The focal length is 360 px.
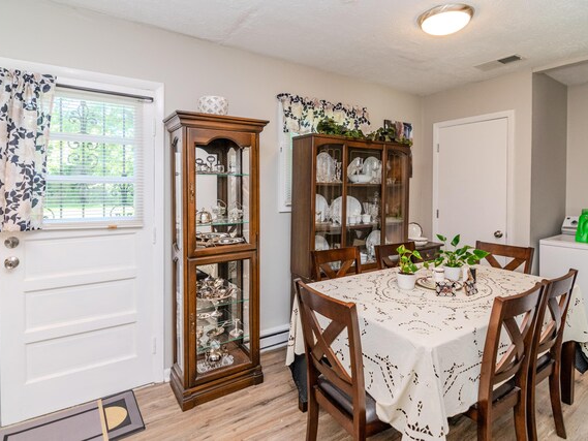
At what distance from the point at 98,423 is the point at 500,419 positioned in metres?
2.42

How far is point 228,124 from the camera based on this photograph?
238 centimetres

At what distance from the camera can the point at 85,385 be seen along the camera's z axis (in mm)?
2374

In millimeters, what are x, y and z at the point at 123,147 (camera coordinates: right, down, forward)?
(-1168, -503, 2465)

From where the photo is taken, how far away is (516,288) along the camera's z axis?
84.1 inches

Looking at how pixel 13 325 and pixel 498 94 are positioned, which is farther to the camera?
pixel 498 94

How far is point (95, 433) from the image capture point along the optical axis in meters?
2.08

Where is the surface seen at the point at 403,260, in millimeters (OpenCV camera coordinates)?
(673, 247, 2187)

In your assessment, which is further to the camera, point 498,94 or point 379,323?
point 498,94

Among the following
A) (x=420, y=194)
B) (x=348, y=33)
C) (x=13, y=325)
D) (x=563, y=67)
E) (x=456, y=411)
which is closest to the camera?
(x=456, y=411)

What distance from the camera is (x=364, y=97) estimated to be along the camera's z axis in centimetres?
367

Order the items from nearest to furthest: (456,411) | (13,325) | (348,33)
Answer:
1. (456,411)
2. (13,325)
3. (348,33)

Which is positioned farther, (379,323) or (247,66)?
(247,66)

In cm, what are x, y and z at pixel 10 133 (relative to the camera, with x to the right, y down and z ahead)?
(-160, -49, 204)

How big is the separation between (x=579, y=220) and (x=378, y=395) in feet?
10.2

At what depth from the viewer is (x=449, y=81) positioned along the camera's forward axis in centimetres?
365

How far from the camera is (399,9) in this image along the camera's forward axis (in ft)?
7.27

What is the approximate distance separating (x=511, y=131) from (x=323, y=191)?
197 cm

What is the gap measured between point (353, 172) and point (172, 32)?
1.80 meters

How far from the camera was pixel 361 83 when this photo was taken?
364cm

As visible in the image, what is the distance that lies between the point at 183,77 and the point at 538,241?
11.5 feet

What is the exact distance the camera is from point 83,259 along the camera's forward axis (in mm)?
2360

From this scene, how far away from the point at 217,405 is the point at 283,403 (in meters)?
0.43
